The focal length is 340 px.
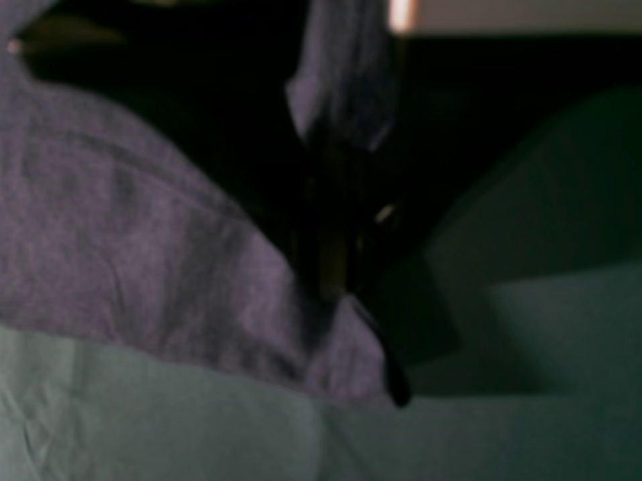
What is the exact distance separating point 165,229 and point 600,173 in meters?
0.17

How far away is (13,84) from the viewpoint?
0.714 ft

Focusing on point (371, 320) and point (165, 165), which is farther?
point (165, 165)

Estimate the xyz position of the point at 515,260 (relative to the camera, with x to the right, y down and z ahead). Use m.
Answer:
(0.059, 0.006, 0.103)

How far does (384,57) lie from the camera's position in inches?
4.73

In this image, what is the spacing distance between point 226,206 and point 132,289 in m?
0.06

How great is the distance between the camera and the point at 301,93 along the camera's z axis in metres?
0.13

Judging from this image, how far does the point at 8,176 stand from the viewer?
217 millimetres

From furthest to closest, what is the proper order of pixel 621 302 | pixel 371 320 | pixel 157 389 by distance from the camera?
pixel 157 389
pixel 371 320
pixel 621 302

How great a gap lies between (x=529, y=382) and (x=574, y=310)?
0.03 meters

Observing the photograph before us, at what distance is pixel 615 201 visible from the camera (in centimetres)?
9.4

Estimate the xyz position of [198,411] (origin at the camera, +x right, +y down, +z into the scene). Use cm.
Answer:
(-5.2, 7.3, 15.5)

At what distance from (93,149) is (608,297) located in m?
0.22

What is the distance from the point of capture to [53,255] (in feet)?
0.65

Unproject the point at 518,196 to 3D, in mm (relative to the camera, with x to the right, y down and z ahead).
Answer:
(60, -13, 103)

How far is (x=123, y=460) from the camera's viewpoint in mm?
174

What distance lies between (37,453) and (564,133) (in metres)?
0.29

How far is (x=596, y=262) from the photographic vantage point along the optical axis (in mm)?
95

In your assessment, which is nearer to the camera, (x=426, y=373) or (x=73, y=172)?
(x=426, y=373)

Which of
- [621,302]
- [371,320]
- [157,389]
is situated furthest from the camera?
[157,389]

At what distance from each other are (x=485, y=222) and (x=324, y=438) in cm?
9.6

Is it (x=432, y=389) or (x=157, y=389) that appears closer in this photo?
(x=432, y=389)

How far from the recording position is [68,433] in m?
0.19
